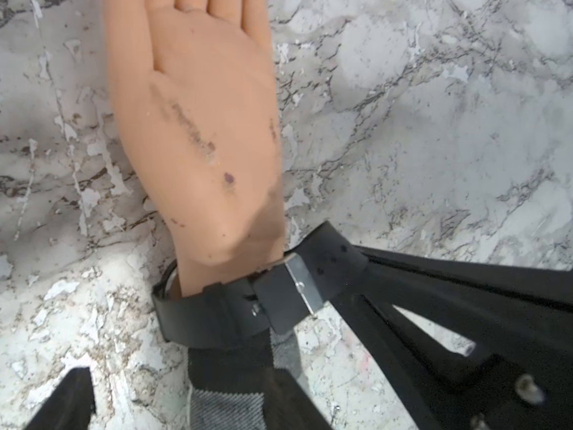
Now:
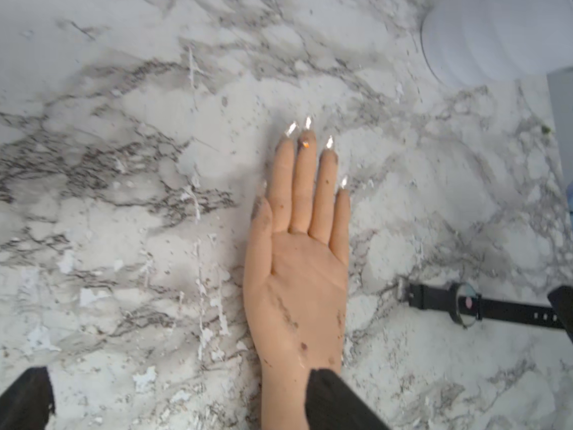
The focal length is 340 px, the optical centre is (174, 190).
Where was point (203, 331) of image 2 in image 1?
[82, 194]
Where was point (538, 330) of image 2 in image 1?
[560, 132]
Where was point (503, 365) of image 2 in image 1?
[516, 178]
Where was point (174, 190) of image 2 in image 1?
out of view
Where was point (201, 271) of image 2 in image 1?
[61, 104]
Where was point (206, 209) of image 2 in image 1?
out of view
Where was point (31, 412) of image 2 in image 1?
on the gripper
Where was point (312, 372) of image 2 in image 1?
on the gripper
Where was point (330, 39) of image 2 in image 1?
out of view
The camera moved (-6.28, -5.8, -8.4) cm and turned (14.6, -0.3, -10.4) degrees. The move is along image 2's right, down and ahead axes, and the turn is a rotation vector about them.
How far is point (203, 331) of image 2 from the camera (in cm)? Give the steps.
Same point in image 1: (82, 194)
Lens distortion: small, but non-square pixels can throw off triangulation
Estimated depth ≈ 23.2 cm
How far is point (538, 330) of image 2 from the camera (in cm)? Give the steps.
Same point in image 1: (560, 132)
Lens distortion: small, but non-square pixels can throw off triangulation
Estimated depth ≈ 41.1 cm
